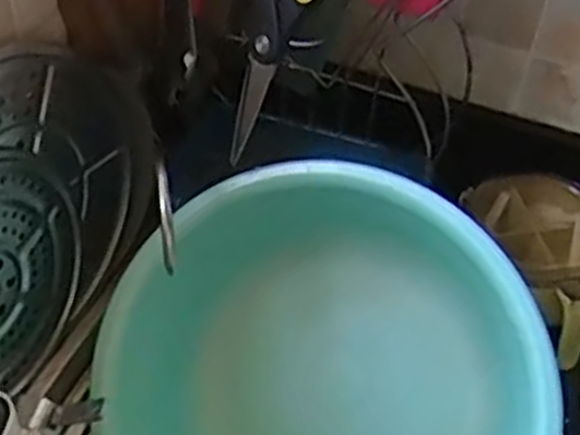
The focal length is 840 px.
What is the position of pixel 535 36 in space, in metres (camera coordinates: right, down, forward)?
(0.239, -0.176, 0.804)

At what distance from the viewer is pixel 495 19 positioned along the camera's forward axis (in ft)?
2.65

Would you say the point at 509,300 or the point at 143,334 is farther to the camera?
the point at 143,334

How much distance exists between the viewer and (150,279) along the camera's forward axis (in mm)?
734

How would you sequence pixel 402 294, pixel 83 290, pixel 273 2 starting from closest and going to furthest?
pixel 273 2, pixel 402 294, pixel 83 290

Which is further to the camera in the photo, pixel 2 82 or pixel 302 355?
pixel 302 355

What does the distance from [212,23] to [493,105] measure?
31.4 cm

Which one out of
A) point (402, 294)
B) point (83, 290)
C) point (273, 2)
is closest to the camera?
point (273, 2)

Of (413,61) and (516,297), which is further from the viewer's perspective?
(413,61)

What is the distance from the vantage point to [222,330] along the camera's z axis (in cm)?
74.8

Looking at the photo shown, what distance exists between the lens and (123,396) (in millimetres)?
732

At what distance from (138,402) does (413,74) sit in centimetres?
38.1

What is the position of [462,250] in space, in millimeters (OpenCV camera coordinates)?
(136, 26, 662)

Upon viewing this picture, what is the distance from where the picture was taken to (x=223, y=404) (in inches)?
29.51

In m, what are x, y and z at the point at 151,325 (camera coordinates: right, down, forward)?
(-0.122, 0.094, 0.739)

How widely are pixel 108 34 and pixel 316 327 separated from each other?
1.063ft

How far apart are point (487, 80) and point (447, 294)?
285 mm

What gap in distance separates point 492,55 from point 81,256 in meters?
0.45

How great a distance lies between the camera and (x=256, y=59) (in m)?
0.65

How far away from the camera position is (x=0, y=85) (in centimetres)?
63.8

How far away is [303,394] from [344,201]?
0.579ft

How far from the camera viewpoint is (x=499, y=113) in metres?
0.88

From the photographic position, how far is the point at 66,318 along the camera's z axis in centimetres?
77.0
